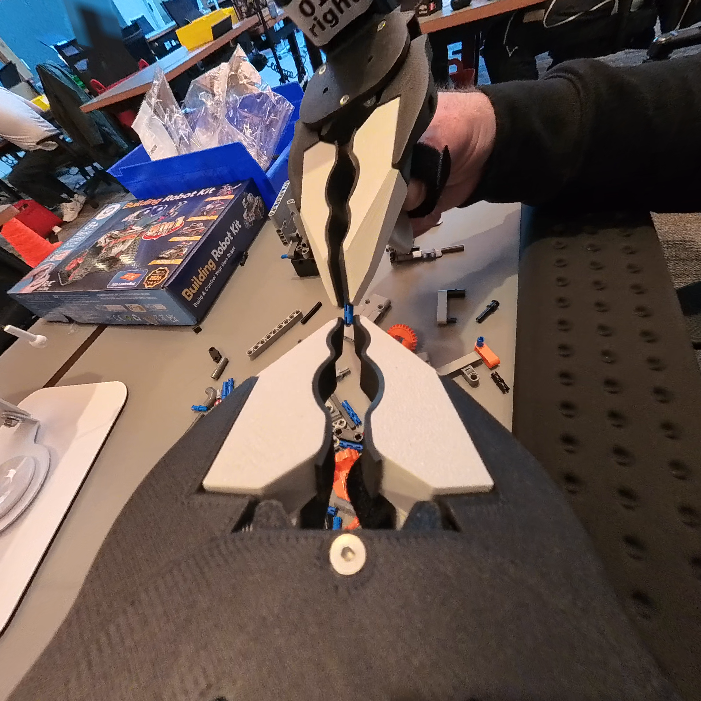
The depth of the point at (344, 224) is 16.2 cm.
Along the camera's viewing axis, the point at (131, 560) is 5.2 cm out.
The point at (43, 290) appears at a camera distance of 38.9 cm.
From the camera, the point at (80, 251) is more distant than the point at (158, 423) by 14.5 cm.
